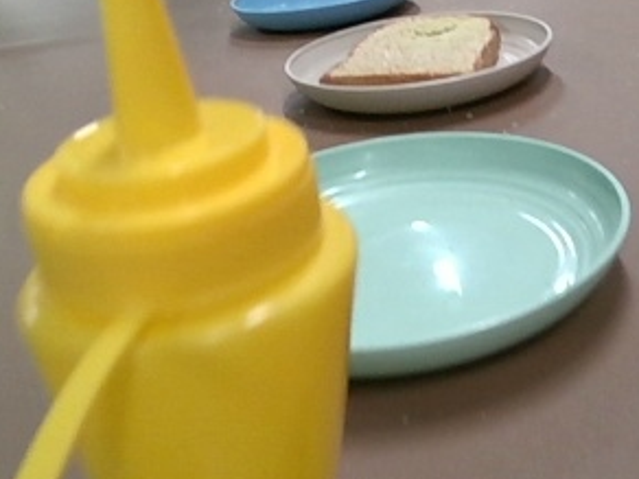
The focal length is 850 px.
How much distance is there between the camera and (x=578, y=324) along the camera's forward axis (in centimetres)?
31.8

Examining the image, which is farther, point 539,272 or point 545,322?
point 539,272

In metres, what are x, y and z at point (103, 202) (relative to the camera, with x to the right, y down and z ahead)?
(-0.024, -0.004, 0.100)

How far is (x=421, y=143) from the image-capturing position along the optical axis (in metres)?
0.45

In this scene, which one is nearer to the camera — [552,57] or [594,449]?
[594,449]

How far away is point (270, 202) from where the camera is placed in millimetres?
104

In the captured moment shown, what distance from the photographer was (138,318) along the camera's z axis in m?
0.10

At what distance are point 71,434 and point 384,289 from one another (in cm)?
27.1

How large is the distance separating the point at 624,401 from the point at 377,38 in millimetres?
459

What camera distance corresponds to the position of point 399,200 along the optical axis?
0.43m

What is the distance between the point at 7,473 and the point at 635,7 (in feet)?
2.15

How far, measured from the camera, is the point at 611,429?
0.864 feet

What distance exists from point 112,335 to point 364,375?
204 millimetres

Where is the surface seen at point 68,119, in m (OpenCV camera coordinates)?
(-0.198, -0.097, 0.697)

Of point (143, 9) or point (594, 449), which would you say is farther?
point (594, 449)

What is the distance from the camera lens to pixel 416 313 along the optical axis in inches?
13.10

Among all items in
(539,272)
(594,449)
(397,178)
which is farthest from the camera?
(397,178)

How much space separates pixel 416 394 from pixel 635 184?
0.19 m

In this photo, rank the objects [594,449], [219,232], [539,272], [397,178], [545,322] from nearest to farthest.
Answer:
[219,232] → [594,449] → [545,322] → [539,272] → [397,178]

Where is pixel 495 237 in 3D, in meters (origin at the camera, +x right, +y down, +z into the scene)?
(0.080, -0.001, 0.378)

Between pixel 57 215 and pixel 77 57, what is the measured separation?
84.6 centimetres

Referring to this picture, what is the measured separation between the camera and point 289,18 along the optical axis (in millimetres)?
835

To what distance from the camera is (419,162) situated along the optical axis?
0.45 metres
